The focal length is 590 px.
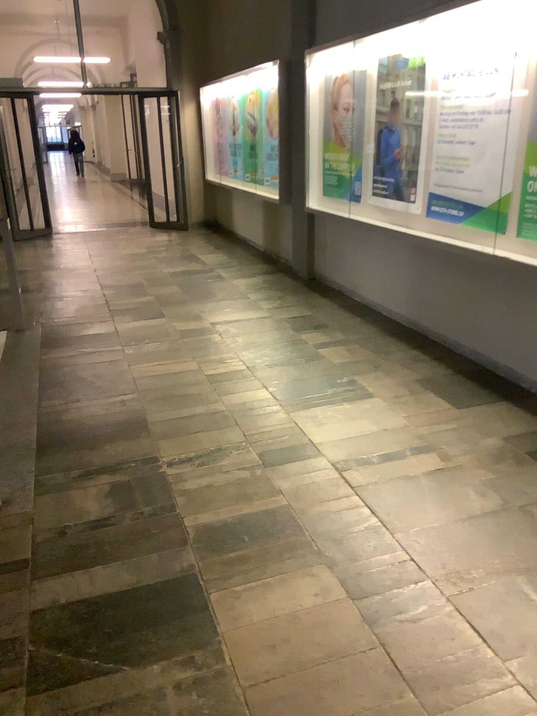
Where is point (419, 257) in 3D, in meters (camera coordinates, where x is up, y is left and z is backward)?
(0.70, -1.15, -4.51)

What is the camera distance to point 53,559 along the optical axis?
7.33ft

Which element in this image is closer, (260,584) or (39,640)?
(39,640)

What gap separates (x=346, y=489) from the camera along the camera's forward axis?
2646 mm

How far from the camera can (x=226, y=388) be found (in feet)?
12.2

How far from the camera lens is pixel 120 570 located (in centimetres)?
217

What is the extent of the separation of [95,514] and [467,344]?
9.01 ft

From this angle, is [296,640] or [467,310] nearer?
[296,640]

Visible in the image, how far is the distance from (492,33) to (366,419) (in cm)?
236

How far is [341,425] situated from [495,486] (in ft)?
2.86

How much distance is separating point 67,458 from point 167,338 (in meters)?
1.81

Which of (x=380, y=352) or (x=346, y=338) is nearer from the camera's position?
(x=380, y=352)

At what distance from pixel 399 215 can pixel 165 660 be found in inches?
145

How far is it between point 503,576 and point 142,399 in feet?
7.33

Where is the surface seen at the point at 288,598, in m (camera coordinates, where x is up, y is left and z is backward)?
(-0.85, -0.07, -2.03)

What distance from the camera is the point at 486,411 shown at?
336 cm

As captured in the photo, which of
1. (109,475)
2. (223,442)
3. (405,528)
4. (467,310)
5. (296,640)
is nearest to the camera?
(296,640)

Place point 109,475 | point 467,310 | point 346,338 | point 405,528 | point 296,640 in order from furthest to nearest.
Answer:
point 346,338 → point 467,310 → point 109,475 → point 405,528 → point 296,640

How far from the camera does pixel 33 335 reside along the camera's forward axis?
4770 mm

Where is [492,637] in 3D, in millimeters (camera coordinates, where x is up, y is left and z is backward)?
(-895, -700, -1849)

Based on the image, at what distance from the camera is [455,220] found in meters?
3.97

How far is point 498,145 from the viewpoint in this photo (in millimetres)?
3486

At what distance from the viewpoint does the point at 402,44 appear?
4.20m
